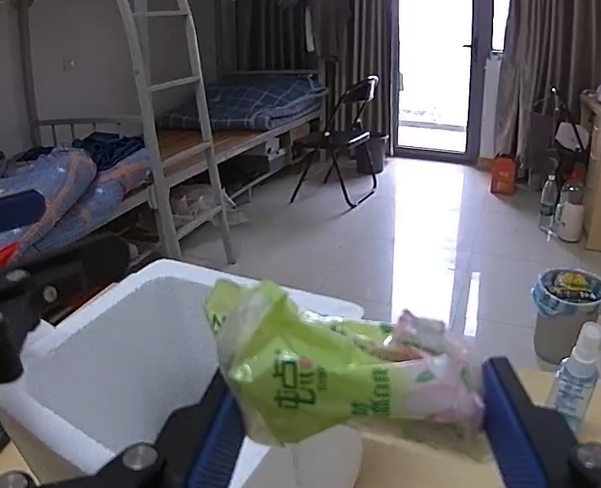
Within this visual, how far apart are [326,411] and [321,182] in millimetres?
3199

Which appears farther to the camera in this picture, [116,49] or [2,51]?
[116,49]

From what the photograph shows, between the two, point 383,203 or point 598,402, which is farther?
point 383,203

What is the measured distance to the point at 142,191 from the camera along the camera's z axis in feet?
6.304

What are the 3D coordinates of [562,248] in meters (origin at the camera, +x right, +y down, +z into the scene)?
(1.364, 0.024, 2.189)

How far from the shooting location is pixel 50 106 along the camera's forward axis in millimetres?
2404

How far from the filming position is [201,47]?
3504 mm

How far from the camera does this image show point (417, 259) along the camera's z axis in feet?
7.198

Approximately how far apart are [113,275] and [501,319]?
1795 millimetres

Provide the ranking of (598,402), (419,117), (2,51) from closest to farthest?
(598,402), (2,51), (419,117)

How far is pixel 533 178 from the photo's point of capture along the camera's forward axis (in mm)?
2946

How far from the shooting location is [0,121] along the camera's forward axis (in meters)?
2.105

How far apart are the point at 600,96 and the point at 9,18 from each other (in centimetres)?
334.6

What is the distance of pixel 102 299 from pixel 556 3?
3431 millimetres

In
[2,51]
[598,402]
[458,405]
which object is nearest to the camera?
[458,405]

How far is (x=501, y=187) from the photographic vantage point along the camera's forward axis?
9.571 feet

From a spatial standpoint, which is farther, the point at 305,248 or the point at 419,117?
the point at 419,117

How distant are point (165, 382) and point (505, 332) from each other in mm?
1576

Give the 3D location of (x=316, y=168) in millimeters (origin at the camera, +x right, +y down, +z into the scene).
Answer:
(116, -563, 3505)

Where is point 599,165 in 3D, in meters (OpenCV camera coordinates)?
(1.497, -0.404, 2.007)

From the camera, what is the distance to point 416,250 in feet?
7.441

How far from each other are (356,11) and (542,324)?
282.5 cm

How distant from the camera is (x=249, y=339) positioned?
99 millimetres
